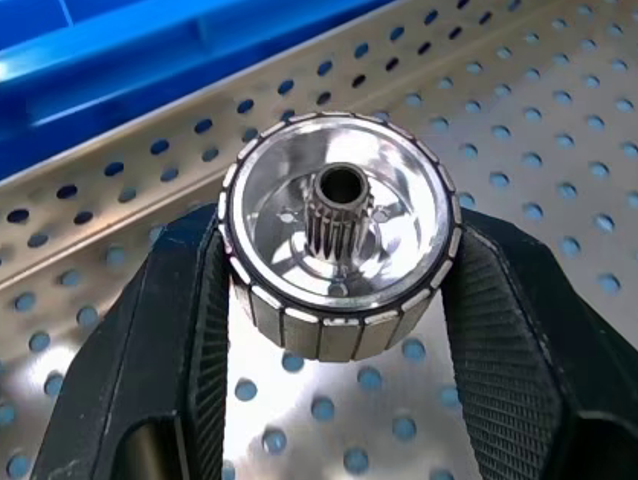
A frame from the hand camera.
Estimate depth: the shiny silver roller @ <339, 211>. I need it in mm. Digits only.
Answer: 76
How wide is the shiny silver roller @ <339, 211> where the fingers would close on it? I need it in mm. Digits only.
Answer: 33
